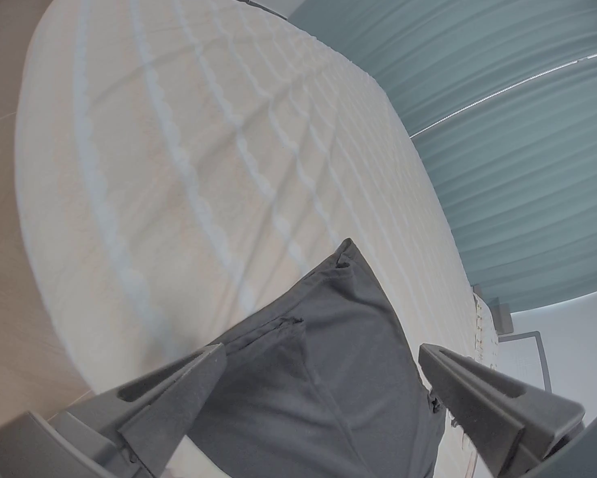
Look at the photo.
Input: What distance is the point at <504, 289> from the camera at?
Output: The depth is 127.4cm.
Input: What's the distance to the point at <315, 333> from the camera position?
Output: It's roughly 20.5cm from the lens.
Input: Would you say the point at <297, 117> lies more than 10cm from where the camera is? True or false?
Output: true
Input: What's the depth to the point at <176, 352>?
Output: The camera is 13.0cm from the point at <176, 352>.
